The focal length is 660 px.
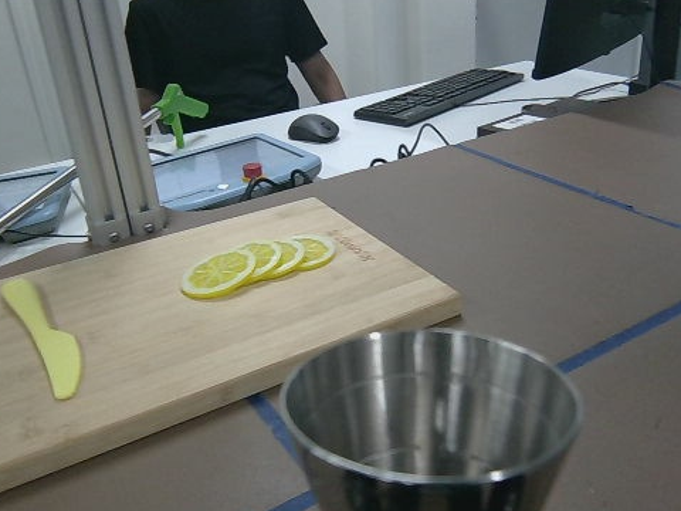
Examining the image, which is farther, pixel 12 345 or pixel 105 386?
pixel 12 345

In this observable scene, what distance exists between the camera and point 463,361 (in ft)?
0.530

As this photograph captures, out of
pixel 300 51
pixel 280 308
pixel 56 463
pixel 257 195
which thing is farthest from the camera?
pixel 300 51

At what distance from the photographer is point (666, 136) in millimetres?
782

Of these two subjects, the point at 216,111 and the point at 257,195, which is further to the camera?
the point at 216,111

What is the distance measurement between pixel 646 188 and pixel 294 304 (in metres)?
0.394

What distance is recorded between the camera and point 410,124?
50.45 inches

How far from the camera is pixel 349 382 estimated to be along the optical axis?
160mm

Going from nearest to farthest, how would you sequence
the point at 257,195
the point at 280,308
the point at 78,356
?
the point at 78,356
the point at 280,308
the point at 257,195

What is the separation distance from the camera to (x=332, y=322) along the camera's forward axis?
44.2cm

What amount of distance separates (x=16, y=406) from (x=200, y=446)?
0.113 meters

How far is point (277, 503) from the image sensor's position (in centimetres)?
32.9

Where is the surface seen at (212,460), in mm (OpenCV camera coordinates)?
(-69, 111, 360)

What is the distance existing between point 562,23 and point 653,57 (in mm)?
250

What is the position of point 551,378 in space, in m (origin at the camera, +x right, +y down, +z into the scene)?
(0.046, 0.027, 0.143)

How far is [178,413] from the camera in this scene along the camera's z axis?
38.5 cm

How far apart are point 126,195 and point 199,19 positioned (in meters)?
1.234

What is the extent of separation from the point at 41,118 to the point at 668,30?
6.708 ft

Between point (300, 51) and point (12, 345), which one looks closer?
point (12, 345)

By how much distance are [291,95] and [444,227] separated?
1.343 metres

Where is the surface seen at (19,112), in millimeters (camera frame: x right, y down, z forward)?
(-1102, -490, 2307)

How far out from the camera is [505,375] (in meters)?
0.155

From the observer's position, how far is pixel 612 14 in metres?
1.044
